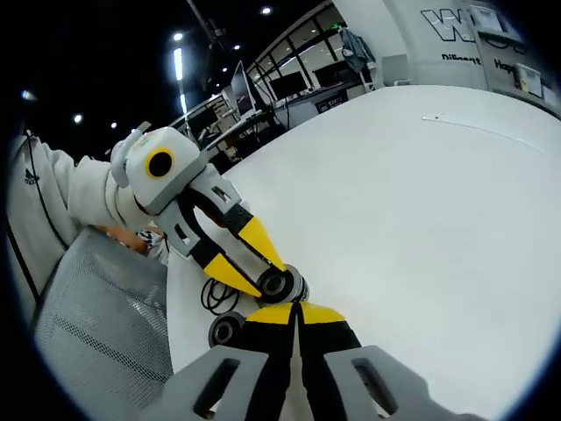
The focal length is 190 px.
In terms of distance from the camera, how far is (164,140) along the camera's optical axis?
124 millimetres

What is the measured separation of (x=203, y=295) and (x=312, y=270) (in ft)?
0.441

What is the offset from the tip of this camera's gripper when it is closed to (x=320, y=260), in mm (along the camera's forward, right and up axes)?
(33, 24, 23)

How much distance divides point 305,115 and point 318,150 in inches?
73.03

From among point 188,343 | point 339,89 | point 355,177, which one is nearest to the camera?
point 188,343

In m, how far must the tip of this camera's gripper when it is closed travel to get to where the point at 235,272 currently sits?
0.050

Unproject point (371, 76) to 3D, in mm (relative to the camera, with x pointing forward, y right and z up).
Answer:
(1697, 1053, 1767)

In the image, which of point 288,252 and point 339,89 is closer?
point 288,252

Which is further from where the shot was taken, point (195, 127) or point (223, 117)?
point (223, 117)

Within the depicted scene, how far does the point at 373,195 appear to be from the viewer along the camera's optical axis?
0.187 meters

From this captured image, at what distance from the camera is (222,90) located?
4.586 metres

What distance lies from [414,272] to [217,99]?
6.277m

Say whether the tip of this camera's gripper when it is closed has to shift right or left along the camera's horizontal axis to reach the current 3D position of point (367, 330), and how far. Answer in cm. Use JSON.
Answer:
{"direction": "right", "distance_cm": 4.7}

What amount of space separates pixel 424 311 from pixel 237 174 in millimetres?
490

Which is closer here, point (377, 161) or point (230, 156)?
point (377, 161)

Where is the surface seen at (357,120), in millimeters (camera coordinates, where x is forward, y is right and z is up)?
(408, 176, 243)

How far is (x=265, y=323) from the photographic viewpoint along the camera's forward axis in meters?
0.081

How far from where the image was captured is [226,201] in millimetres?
160

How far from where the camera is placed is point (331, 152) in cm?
32.0

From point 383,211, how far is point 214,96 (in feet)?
20.639

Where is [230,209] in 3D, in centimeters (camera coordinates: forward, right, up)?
(15.5, -4.9, 0.6)

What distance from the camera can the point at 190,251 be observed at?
142 mm

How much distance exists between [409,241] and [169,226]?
0.700ft

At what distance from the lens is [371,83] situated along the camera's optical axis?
1.741m

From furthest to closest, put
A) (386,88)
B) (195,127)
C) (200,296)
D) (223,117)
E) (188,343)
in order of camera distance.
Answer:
(223,117) > (195,127) > (386,88) > (200,296) > (188,343)

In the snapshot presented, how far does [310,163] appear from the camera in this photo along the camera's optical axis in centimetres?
31.8

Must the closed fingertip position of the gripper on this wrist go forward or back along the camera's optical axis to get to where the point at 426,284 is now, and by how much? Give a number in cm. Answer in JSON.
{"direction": "back", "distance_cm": 3.1}
